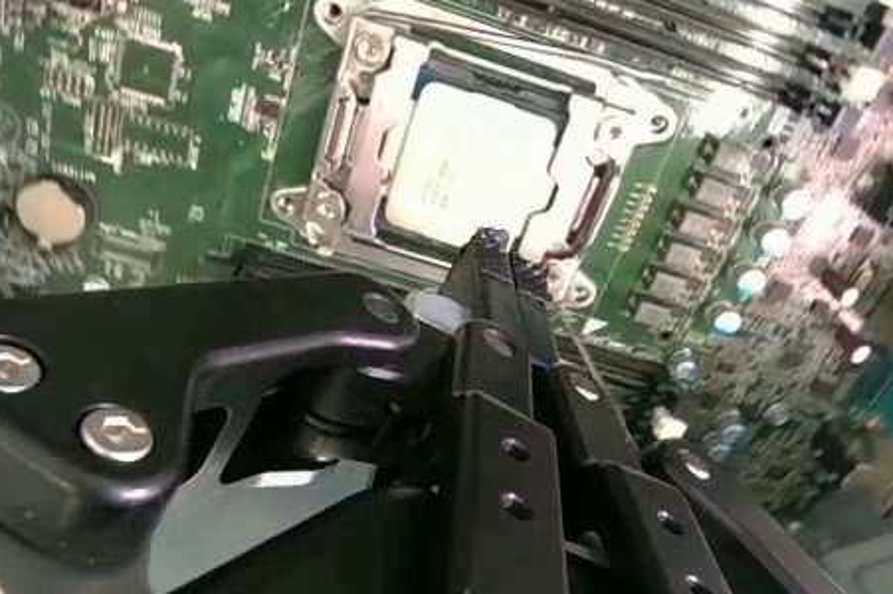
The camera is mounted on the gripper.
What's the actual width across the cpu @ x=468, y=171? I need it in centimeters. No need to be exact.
The cpu @ x=468, y=171: about 5 centimeters.
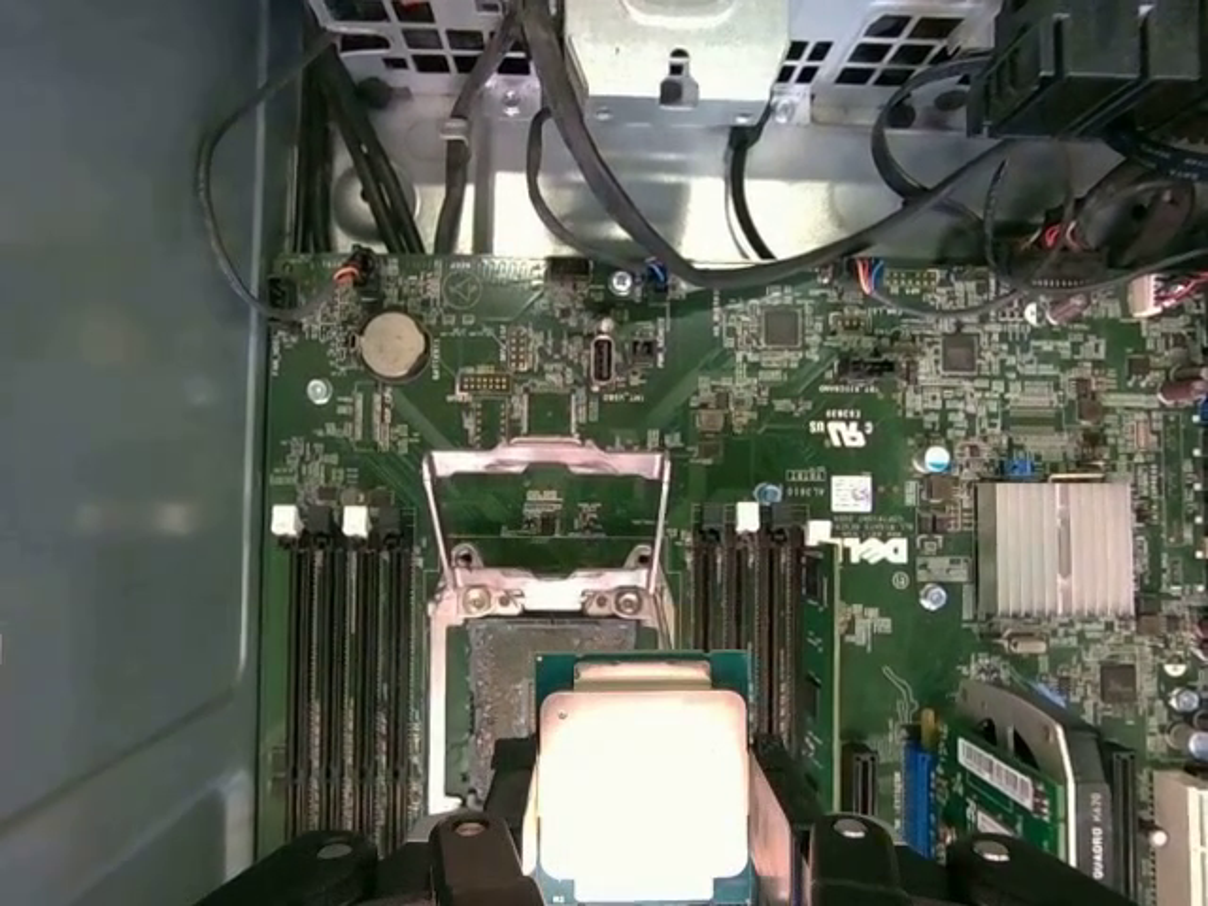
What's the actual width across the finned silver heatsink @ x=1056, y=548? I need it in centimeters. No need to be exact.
The finned silver heatsink @ x=1056, y=548: about 5 centimeters.
